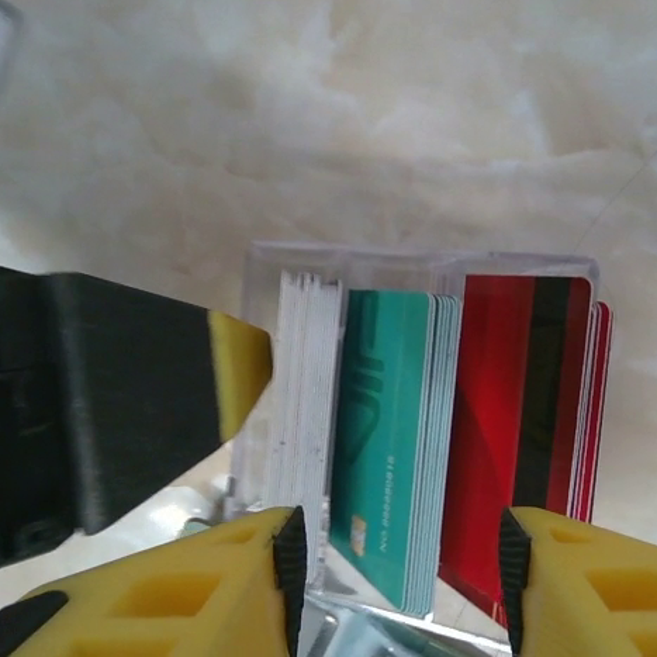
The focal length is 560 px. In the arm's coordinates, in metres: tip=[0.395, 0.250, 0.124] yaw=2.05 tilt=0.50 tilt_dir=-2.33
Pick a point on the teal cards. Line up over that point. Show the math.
Teal cards: at (391, 432)
Where the gripper would land: (433, 470)
Gap right in the image ≈ -0.012 m
Gap up in the image ≈ 0.008 m
Image right, in the arm's axes = (cos(yaw), sin(yaw)) = (cos(2.05), sin(2.05)) = (-0.461, 0.887)
Image up, in the arm's axes = (-sin(yaw), cos(yaw)) = (-0.887, -0.461)
Move = gap right · image right + gap up · image up = -0.012 · (-0.461, 0.887) + 0.008 · (-0.887, -0.461) = (-0.002, -0.014) m
Goal = tip + move = (0.395, 0.250) + (-0.002, -0.014) = (0.393, 0.236) m
Distance to move = √((-0.002)² + (-0.014)²) = 0.014 m
Lined up to begin with (within 0.02 m)? 0.014 < 0.02, so yes
